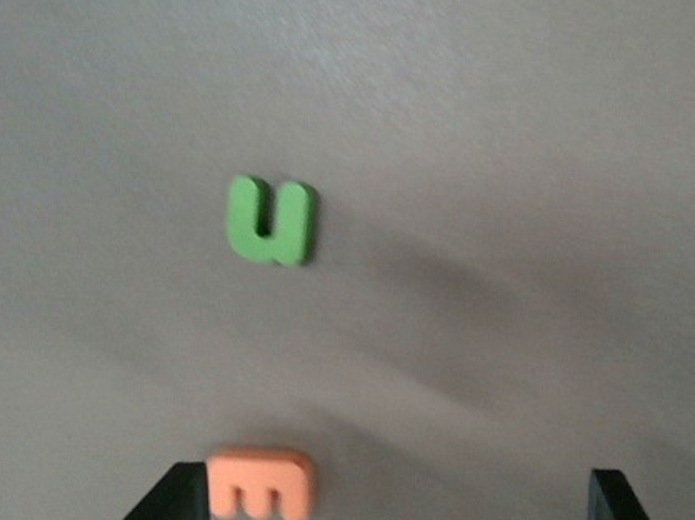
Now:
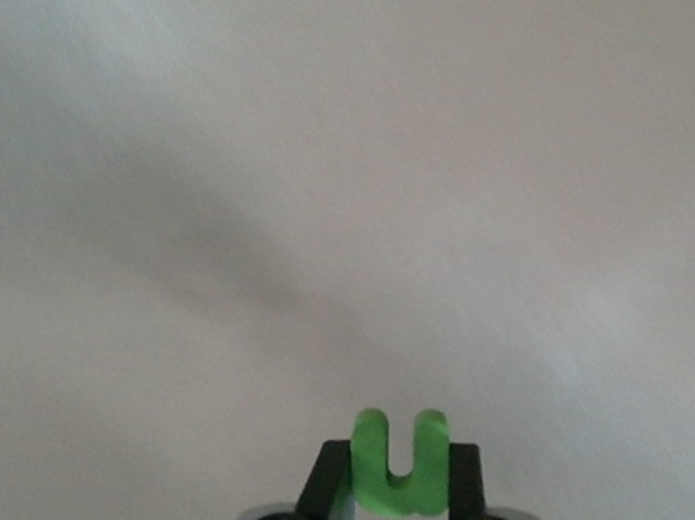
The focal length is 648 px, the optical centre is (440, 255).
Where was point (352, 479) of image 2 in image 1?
on the gripper
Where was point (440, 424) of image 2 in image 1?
moved
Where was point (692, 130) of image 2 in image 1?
out of view
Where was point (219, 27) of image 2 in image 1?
out of view
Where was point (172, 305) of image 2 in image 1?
out of view
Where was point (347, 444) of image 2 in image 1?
on the gripper
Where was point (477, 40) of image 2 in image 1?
out of view
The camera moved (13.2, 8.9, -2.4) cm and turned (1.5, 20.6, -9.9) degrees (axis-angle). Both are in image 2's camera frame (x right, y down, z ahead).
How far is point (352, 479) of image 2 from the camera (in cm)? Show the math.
Same point in image 1: it moves with the camera, so can't triangulate
Estimated depth ~ 15.7 cm
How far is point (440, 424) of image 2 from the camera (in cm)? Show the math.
Same point in image 1: it moved, so can't triangulate
Estimated depth ~ 15.7 cm
